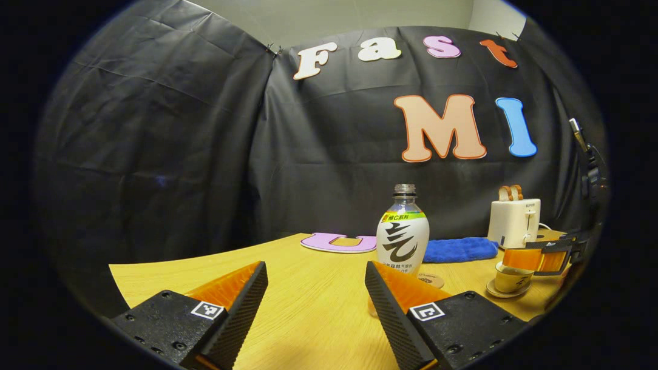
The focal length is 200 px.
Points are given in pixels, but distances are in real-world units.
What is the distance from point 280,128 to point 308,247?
79.4 centimetres

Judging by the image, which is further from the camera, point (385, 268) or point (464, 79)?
point (464, 79)

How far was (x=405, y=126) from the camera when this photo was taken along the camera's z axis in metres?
0.79

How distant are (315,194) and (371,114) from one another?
52.9cm

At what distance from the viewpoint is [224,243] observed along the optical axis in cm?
85.5

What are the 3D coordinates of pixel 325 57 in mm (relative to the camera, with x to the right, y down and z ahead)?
(-17, -954, 1034)

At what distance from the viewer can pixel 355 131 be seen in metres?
0.91

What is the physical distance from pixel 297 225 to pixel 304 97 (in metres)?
0.85

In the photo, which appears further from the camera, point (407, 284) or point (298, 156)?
point (298, 156)

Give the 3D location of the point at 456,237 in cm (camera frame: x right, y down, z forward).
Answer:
(56.3, 26.5, 69.6)

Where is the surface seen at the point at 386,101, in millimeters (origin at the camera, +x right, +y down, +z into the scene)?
(283, -452, 829)

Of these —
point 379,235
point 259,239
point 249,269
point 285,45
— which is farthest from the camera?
point 285,45

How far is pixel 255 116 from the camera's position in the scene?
107.0 cm

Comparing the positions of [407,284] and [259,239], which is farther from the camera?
[259,239]

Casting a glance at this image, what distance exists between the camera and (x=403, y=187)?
239mm

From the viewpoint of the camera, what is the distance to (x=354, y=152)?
0.91 metres

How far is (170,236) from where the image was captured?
1.921 feet

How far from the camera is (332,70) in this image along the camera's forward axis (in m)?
0.99

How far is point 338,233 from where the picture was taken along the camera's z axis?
92.9 centimetres

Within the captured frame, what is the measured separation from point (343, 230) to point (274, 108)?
35.99 inches

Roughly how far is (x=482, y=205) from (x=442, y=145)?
351mm

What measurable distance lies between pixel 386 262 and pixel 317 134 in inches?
35.57

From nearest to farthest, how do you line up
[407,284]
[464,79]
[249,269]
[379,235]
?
[407,284] < [249,269] < [379,235] < [464,79]
